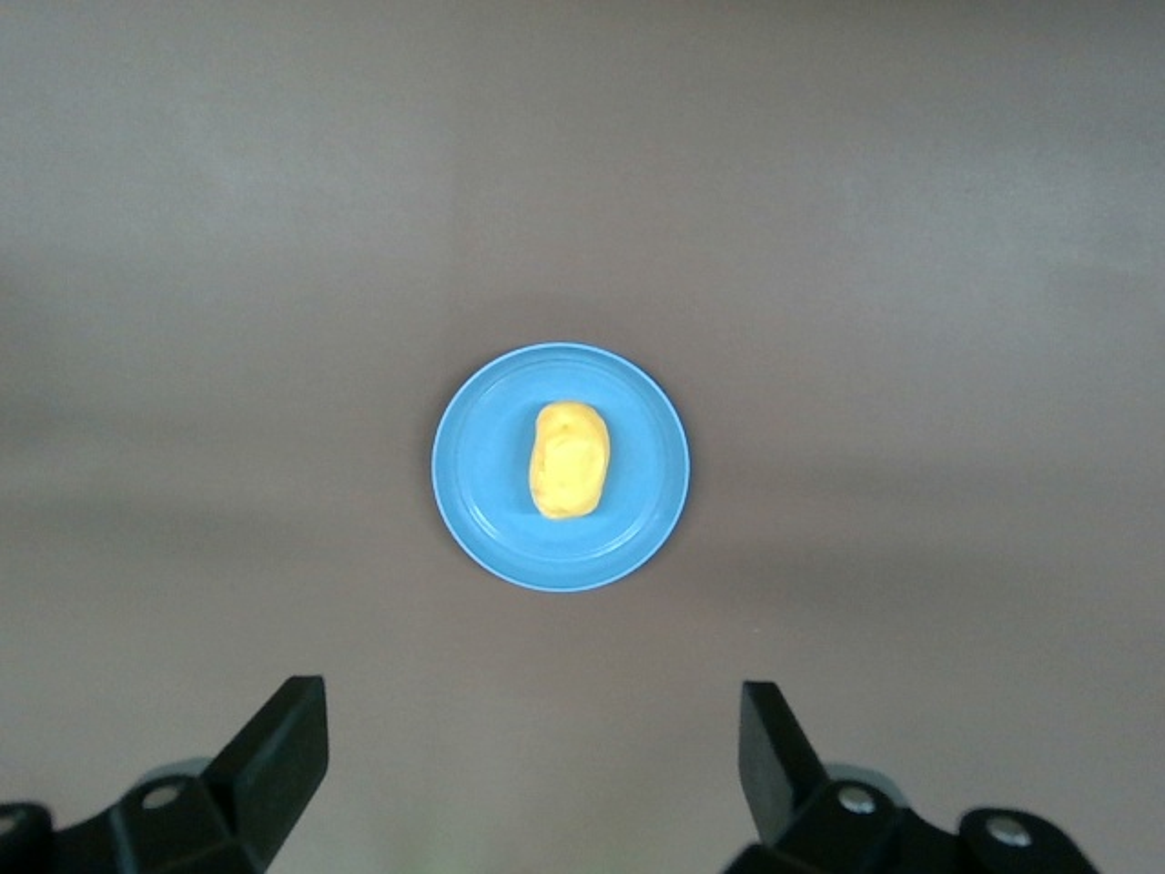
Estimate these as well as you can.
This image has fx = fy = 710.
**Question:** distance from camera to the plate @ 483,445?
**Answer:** 555 millimetres or so.

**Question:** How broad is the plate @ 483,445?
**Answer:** Approximately 199 millimetres.

